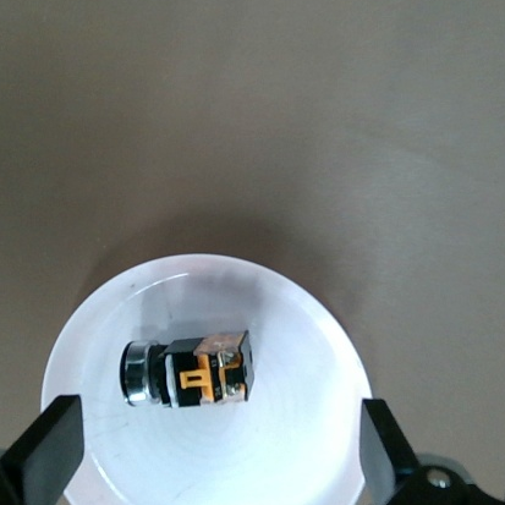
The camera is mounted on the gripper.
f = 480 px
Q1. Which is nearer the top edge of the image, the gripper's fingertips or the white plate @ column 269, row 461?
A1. The gripper's fingertips

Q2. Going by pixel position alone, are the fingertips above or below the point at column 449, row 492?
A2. Above

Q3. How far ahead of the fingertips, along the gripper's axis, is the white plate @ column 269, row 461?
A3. 9.9 cm

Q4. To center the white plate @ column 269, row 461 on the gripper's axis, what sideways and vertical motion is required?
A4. Right by 1.9 cm, then down by 8.1 cm

